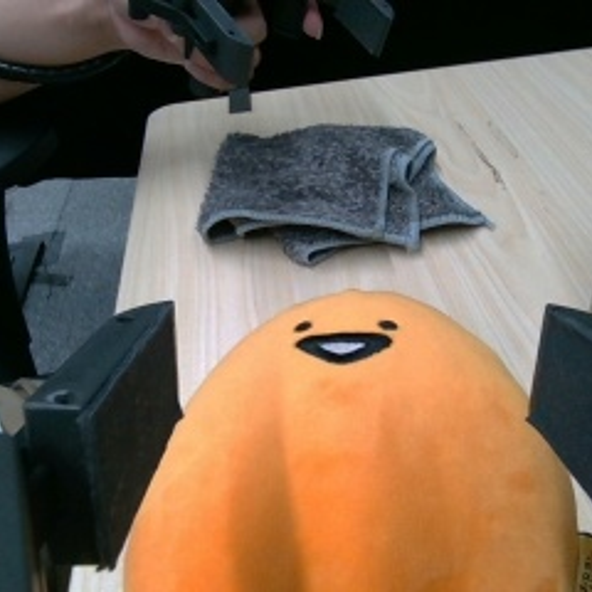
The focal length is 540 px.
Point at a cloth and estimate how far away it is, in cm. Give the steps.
Location: (336, 186)
Endpoints: (203, 206), (444, 183)
Span in pixels = √((444 - 203)² + (206 - 183)²) = 242 px
Actual span ≈ 15.9 cm
Depth = focal length × actual span / span in pixels = 540 × 15.9 / 242 = 35.5 cm
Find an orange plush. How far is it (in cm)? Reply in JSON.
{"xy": [358, 474], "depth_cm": 12.7}
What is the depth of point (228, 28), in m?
0.244
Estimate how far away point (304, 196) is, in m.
0.336
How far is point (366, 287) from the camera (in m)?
0.315
